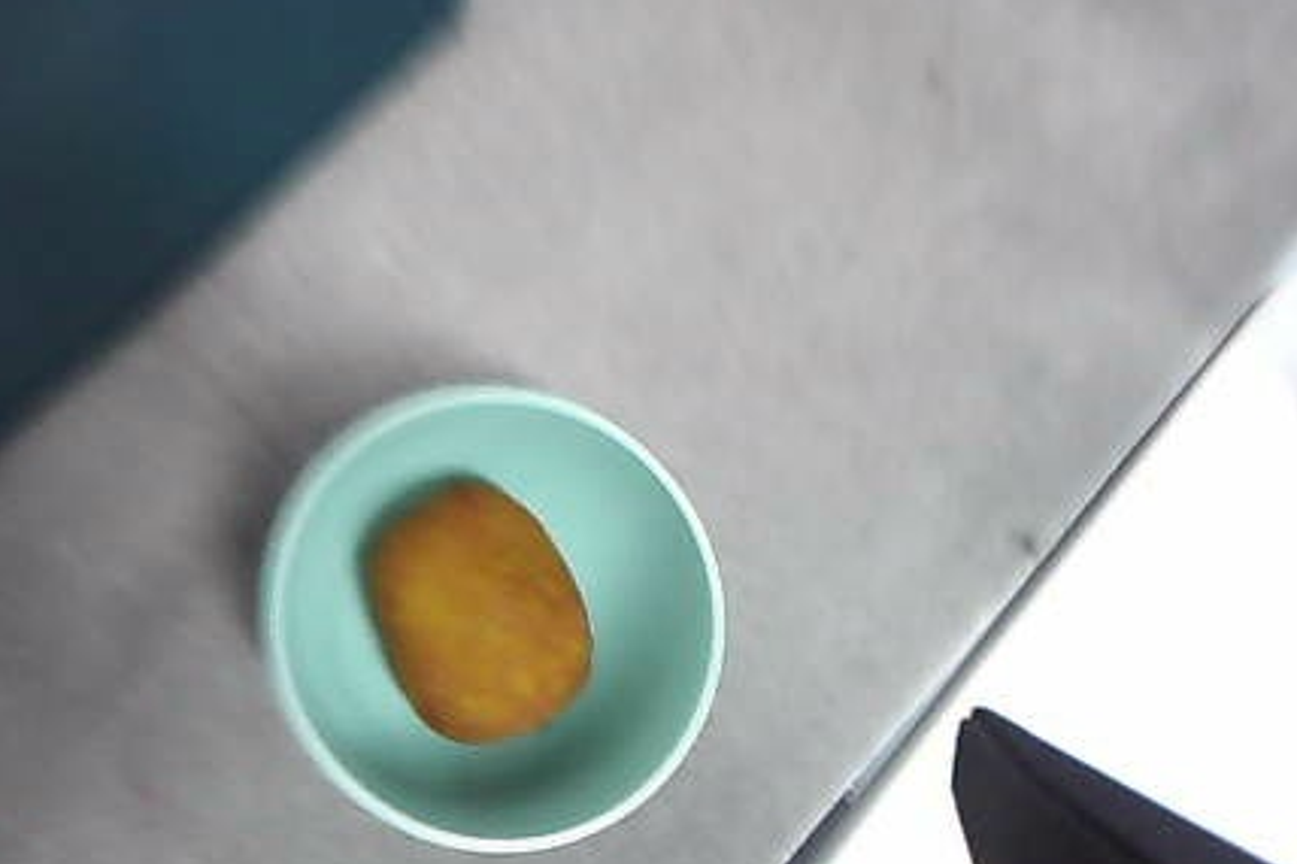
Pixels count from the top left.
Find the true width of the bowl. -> about 4.8 inches
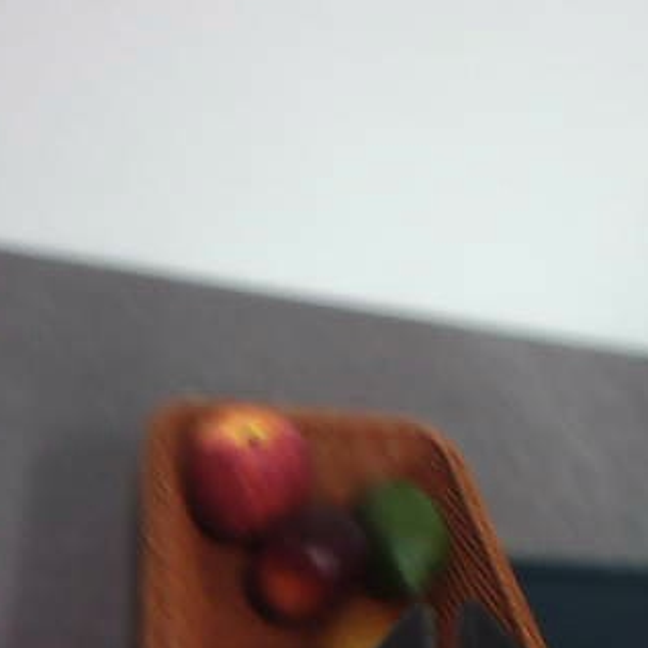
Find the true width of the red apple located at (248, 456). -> about 2.7 inches
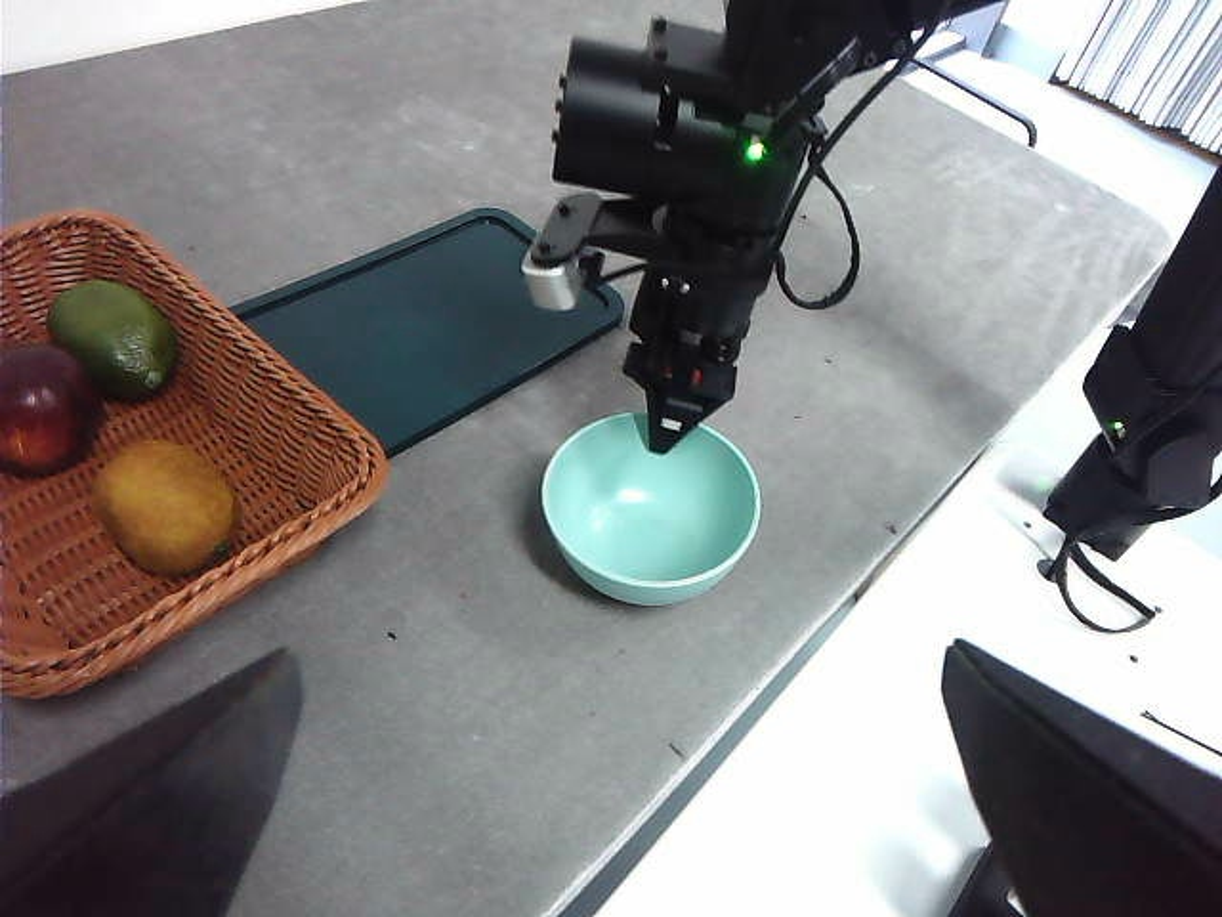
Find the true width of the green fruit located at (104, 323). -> about 1.9 inches
